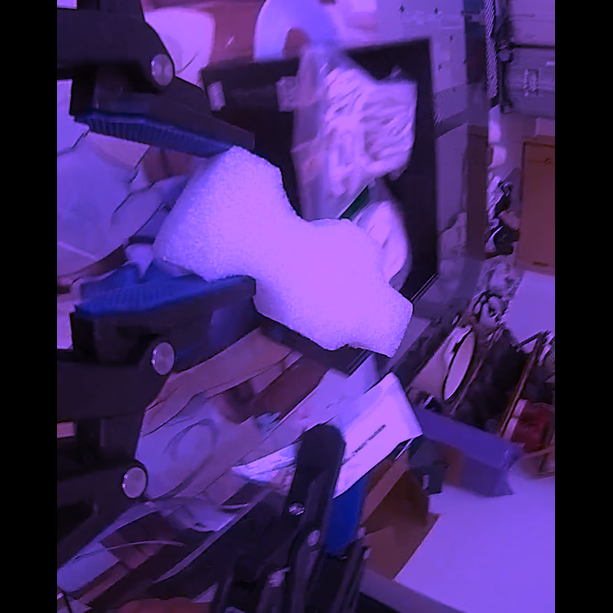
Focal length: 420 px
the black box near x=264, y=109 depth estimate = 17.0cm
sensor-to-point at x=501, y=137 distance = 180.1cm
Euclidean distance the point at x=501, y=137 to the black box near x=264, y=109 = 204.5cm
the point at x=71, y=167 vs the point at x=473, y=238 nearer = The point at x=71, y=167
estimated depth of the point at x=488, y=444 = 140.7cm
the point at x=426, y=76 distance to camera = 22.0cm
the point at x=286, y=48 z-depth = 22.1cm
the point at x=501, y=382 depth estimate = 177.2cm
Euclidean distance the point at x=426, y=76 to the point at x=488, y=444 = 148.4cm
